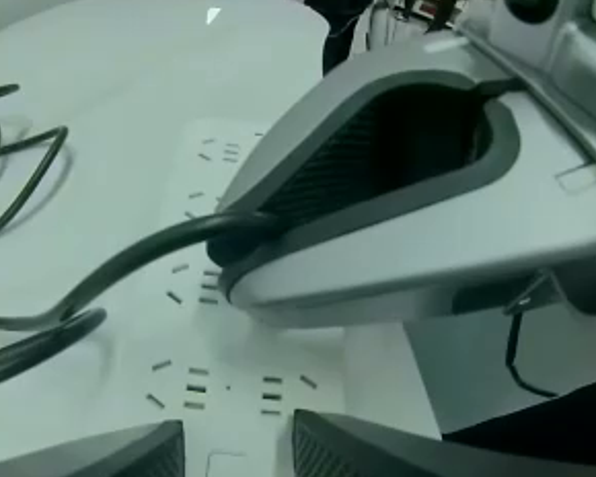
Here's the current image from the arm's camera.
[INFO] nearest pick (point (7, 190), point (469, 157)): point (469, 157)
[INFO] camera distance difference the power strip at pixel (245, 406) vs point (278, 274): 2.3 cm
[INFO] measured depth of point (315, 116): 11.6 cm
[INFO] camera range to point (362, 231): 9.0 cm
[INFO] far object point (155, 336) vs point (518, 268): point (155, 336)
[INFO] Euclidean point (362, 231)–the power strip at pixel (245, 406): 8.5 cm
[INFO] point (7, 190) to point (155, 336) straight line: 15.8 cm
